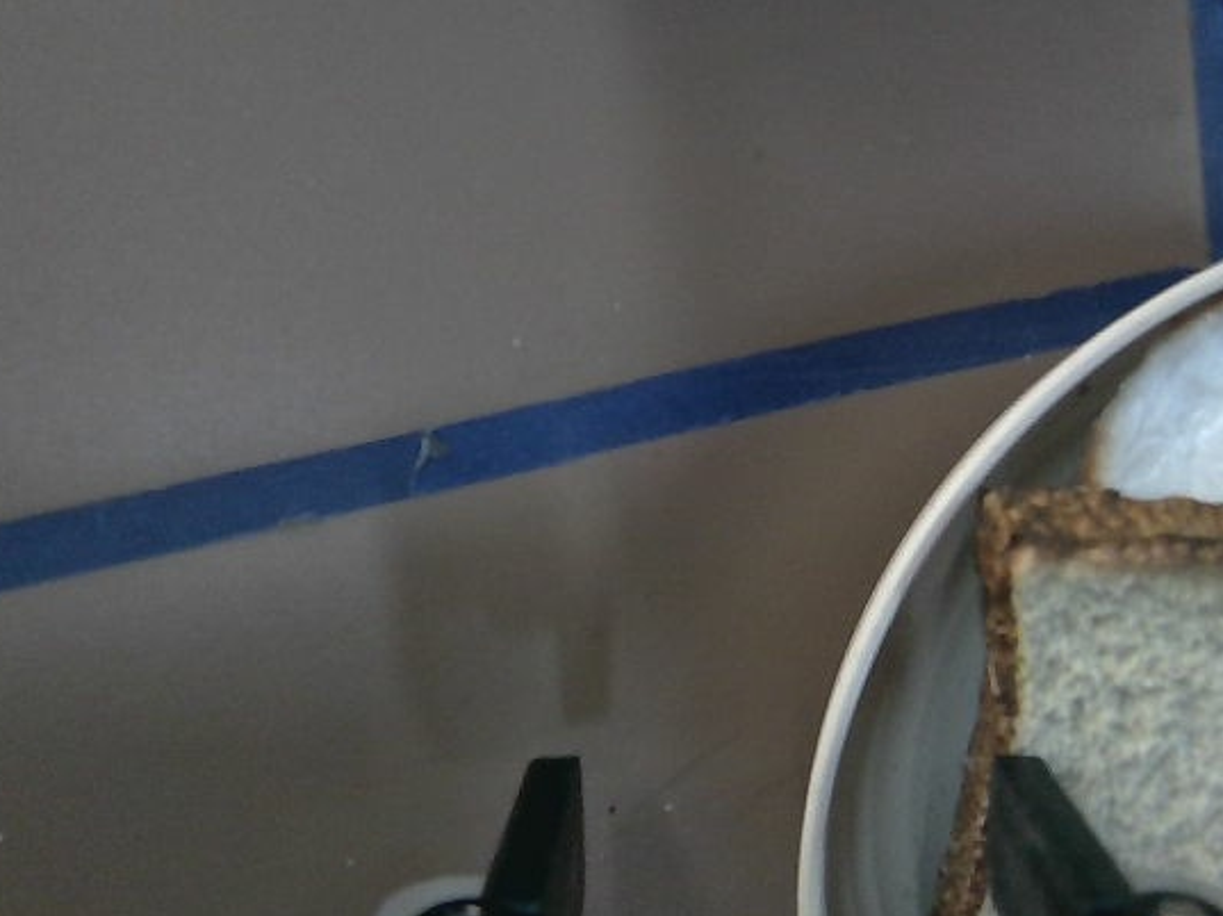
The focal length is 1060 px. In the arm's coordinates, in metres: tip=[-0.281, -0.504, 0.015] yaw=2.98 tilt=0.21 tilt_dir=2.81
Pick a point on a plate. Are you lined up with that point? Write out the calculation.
Plate: pixel (905, 693)
Spot straight below the gripper: (743, 744)
Error right in the picture: about 0.027 m
Error up in the picture: about 0.009 m
Picture right, in the arm's axes = (cos(yaw), sin(yaw)) = (cos(2.98), sin(2.98)) = (-0.987, 0.161)
Picture up, in the arm's axes = (-sin(yaw), cos(yaw)) = (-0.161, -0.987)
Move = error right * picture right + error up * picture up = 0.027 * (-0.987, 0.161) + 0.009 * (-0.161, -0.987) = (-0.028, -0.005) m
Target = tip + move = (-0.281, -0.504) + (-0.028, -0.005) = (-0.309, -0.509) m
Length of the move = sqrt((-0.028)^2 + (-0.005)^2) = 0.028 m
Lined up (within 0.02 m)? 0.028 >= 0.02, so no
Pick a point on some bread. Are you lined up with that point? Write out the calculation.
Bread: pixel (1208, 664)
Spot straight below the gripper: (743, 744)
Error right in the picture: about 0.053 m
Error up in the picture: about 0.027 m
Picture right, in the arm's axes = (cos(yaw), sin(yaw)) = (cos(2.98), sin(2.98)) = (-0.987, 0.161)
Picture up, in the arm's axes = (-sin(yaw), cos(yaw)) = (-0.161, -0.987)
Move = error right * picture right + error up * picture up = 0.053 * (-0.987, 0.161) + 0.027 * (-0.161, -0.987) = (-0.057, -0.018) m
Target = tip + move = (-0.281, -0.504) + (-0.057, -0.018) = (-0.338, -0.522) m
Length of the move = sqrt((-0.057)^2 + (-0.018)^2) = 0.060 m
Lined up (within 0.02 m)? 0.060 >= 0.02, so no
